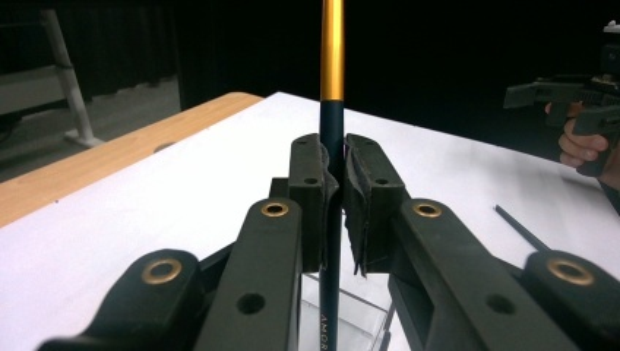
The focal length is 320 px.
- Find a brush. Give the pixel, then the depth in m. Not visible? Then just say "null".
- x=334, y=110, 0.097 metres
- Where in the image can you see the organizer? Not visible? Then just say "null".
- x=354, y=321
